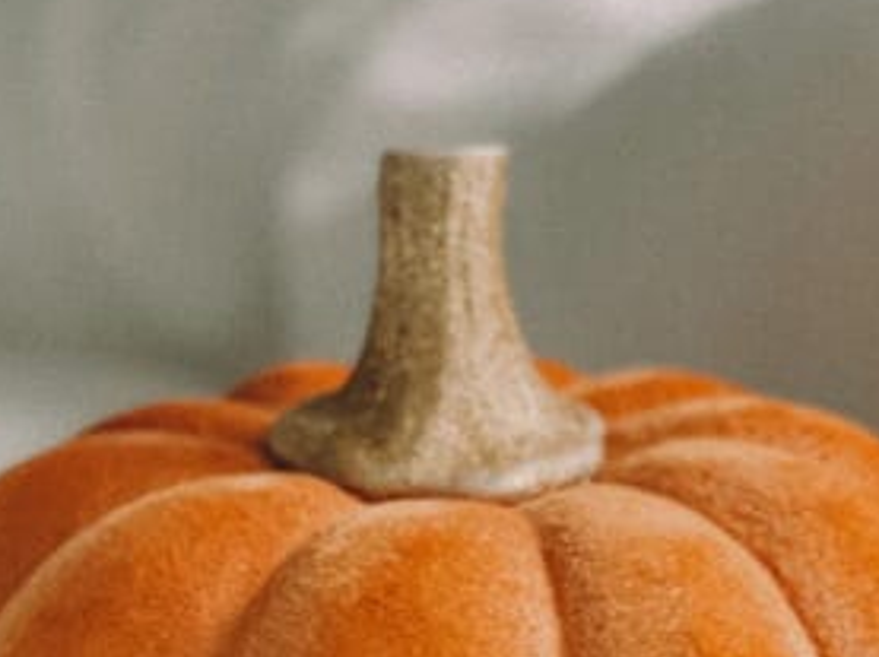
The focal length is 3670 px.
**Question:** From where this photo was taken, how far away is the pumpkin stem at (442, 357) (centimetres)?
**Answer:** 53 centimetres.

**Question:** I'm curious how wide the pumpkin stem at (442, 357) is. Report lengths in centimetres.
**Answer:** 5 centimetres.

